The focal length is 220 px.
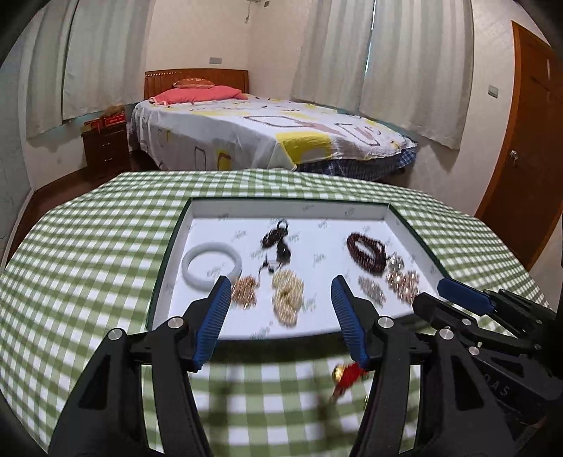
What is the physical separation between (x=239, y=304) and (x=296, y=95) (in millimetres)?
2251

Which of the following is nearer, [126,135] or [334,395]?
[334,395]

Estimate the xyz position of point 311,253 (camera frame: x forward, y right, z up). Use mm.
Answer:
(273, 37, -33)

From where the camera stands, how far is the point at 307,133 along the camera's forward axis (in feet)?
1.957

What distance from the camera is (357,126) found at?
111.0 centimetres

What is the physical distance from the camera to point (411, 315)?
0.168m

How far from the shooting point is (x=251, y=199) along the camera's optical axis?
0.308m

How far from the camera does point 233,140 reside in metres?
0.610

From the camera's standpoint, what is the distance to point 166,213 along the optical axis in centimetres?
30.9

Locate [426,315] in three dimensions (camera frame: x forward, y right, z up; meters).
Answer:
(0.118, 0.101, -0.062)

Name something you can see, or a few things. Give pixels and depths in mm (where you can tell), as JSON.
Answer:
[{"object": "shallow white tray", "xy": [415, 243], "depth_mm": 279}, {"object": "dark cord pendant", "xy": [281, 246]}, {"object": "dark red bead bracelet", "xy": [366, 248]}]

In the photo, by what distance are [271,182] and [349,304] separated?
38.4 centimetres

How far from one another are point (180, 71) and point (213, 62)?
463 millimetres

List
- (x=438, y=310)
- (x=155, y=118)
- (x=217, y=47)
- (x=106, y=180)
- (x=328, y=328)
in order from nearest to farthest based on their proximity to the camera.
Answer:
(x=438, y=310) → (x=328, y=328) → (x=155, y=118) → (x=106, y=180) → (x=217, y=47)

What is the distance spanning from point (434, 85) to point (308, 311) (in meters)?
1.748

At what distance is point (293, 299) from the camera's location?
0.660 ft

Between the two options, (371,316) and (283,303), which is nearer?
(371,316)

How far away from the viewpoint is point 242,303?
0.658 feet
